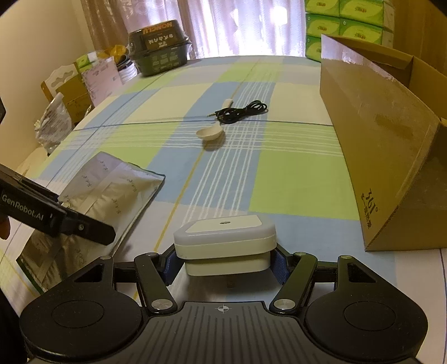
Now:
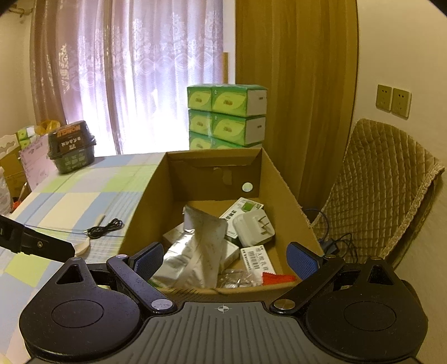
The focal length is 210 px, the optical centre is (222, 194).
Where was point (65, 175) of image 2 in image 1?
[152, 76]
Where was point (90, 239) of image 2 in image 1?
[221, 124]
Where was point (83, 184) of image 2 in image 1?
[182, 79]
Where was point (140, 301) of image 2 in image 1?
on the gripper
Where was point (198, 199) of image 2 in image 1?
hidden
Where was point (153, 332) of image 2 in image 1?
on the gripper
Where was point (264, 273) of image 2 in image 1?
out of view
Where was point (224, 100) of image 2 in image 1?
[356, 7]
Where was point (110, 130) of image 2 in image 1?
hidden
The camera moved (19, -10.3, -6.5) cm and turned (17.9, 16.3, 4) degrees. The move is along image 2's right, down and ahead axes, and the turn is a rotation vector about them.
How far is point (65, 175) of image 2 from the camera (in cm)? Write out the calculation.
Match in image 1: (152, 76)
Lens distortion: too large to triangulate
Depth ≈ 63.8 cm
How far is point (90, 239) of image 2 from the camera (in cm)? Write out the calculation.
Match in image 1: (221, 124)
Lens distortion: too large to triangulate
Depth ≈ 38.1 cm
